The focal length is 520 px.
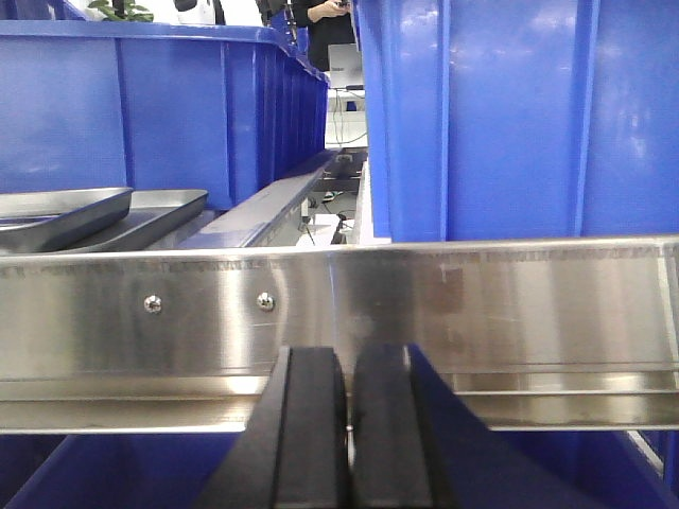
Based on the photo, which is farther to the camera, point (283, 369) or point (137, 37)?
point (137, 37)

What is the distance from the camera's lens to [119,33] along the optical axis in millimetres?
489

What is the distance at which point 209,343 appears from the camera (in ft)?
0.871

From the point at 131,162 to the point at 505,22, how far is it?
1.285 feet

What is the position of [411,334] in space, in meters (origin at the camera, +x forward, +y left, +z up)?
(0.260, -0.036, -0.048)

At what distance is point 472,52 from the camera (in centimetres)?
26.2

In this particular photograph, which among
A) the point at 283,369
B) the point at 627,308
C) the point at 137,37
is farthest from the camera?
the point at 137,37

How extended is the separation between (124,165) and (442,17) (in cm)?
37.4

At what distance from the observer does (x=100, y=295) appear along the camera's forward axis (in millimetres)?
265

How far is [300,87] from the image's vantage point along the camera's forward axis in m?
0.755

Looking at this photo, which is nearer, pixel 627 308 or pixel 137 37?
pixel 627 308

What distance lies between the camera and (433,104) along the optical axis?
26.8cm

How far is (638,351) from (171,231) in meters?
0.318

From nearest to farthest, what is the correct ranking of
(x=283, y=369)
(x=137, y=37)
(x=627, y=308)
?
(x=283, y=369) → (x=627, y=308) → (x=137, y=37)

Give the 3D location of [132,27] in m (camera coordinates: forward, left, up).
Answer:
(0.489, 0.189, 0.192)

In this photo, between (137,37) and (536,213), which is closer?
(536,213)

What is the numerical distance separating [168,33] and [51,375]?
0.338m

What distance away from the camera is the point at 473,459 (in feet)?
0.238

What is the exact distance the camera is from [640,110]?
0.265 meters

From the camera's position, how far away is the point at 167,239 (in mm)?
399

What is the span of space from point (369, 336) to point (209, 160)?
0.325 m

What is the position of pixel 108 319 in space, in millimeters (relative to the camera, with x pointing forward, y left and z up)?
(266, 115, -42)

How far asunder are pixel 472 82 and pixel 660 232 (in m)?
0.123
